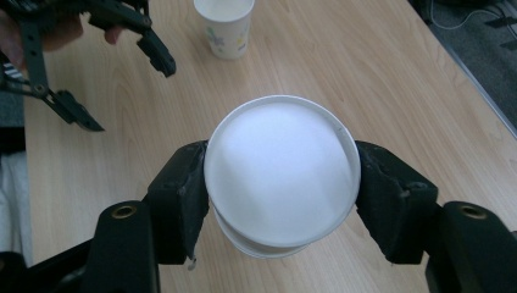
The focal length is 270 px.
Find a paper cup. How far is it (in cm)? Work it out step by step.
Location: (282, 166)
Opposite edges: (209, 196), (356, 151)
Size in pixels = sqrt((356 - 209)^2 + (196 - 151)^2) = 154 px
Physical size ≈ 5.1 cm
Distance = focal length * physical size / size in pixels = 270 * 5.1 / 154 = 8.9 cm
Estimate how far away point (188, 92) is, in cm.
36.4
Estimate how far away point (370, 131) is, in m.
0.347
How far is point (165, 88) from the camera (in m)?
0.365
